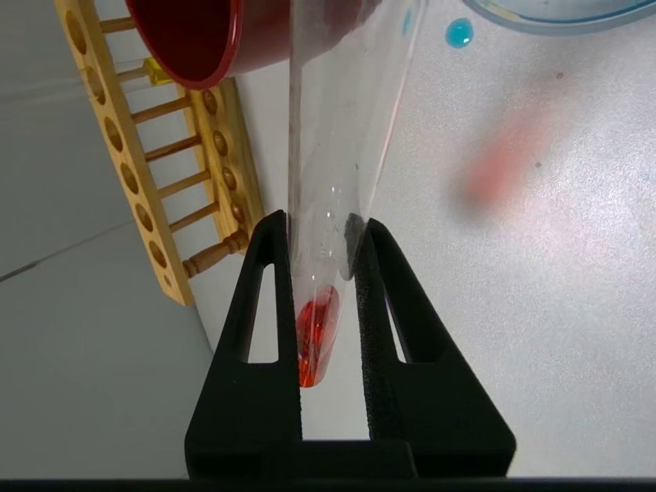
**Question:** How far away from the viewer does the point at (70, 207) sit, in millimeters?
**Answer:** 454

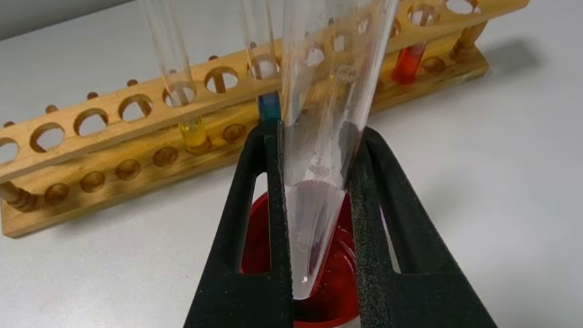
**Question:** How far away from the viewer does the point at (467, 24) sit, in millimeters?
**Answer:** 318

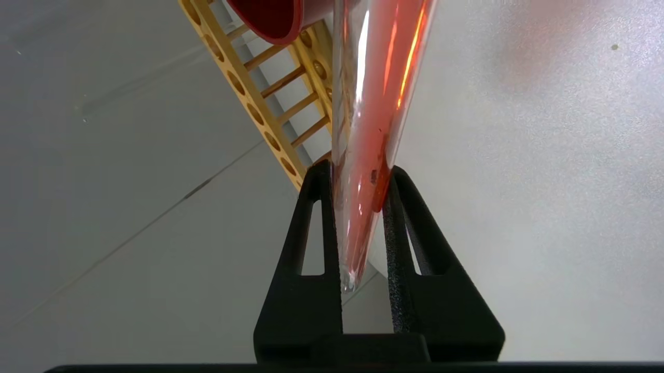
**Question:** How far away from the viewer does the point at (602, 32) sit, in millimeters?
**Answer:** 132

